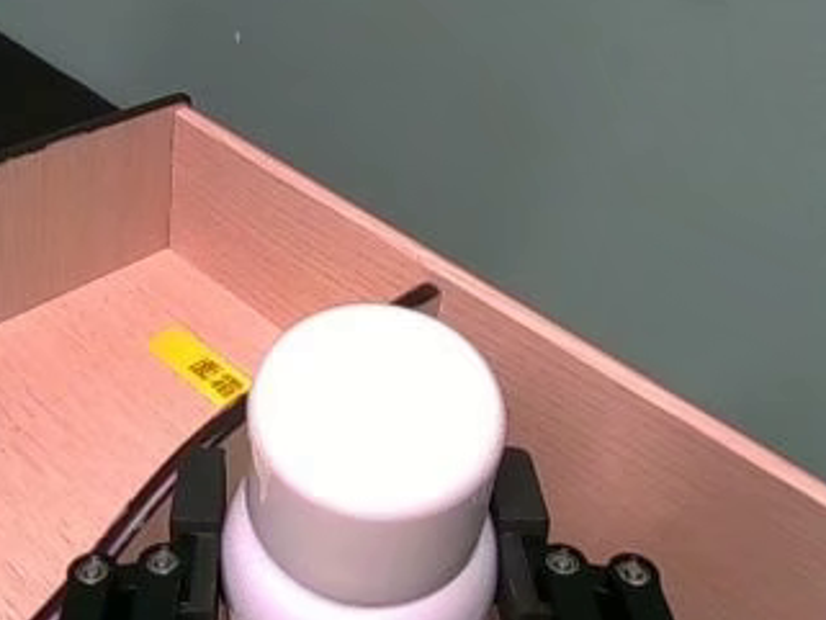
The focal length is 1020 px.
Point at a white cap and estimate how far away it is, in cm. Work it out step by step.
Pixel: (374, 410)
Edges: (375, 304), (375, 603)
Size in the image = 603 - 304 = 299 px
Real size ≈ 3.9 cm
Depth = focal length × real size / size in the image = 1020 × 3.9 / 299 = 13.3 cm
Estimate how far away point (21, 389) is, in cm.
28.2
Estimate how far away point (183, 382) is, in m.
0.292
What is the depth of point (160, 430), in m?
0.274
